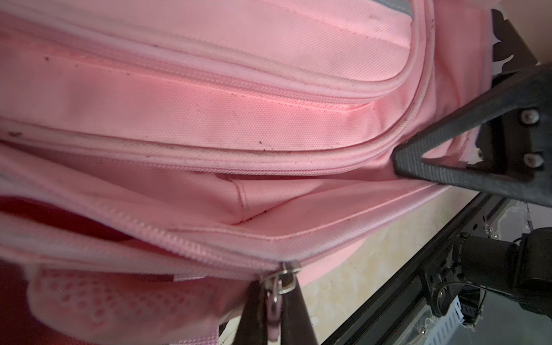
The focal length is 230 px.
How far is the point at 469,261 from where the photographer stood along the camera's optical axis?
0.346 m

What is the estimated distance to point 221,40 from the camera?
0.262 feet

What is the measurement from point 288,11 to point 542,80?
0.406 ft

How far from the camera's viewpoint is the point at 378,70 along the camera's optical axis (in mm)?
116

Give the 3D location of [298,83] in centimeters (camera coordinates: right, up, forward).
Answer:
(0.9, 3.4, 9.4)

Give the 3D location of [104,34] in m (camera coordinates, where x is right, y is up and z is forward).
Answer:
(-0.053, 0.040, 0.067)

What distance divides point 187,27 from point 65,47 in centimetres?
3.7

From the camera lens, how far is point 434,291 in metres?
0.333

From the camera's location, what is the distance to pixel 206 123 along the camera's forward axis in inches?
3.39

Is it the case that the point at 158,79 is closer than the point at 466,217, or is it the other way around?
the point at 158,79

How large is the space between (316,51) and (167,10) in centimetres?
5.8

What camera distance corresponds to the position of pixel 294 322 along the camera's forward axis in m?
0.070

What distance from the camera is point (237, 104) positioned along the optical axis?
89 mm

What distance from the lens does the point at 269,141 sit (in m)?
0.097

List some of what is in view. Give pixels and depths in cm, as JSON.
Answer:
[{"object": "slider", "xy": [286, 278], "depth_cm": 8.8}]

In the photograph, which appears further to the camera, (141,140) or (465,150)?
(465,150)

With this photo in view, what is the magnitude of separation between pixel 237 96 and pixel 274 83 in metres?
0.015

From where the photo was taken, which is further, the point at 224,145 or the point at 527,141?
the point at 527,141
